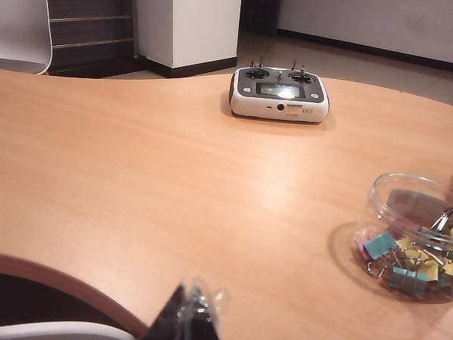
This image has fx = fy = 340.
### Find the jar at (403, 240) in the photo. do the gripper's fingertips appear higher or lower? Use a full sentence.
In the photo, the gripper's fingertips appear lower than the jar at (403, 240).

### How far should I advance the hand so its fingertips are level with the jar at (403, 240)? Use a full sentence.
The remaining forward travel before the fingers are even with the jar at (403, 240) is 5.9 inches.

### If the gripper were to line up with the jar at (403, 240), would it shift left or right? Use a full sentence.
With the gripper as reference, the jar at (403, 240) sits to the right.

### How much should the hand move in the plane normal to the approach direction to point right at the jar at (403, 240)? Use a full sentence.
To center the jar at (403, 240) on the tool axis, the gripper moves 6.2 inches right and 4.5 inches down.

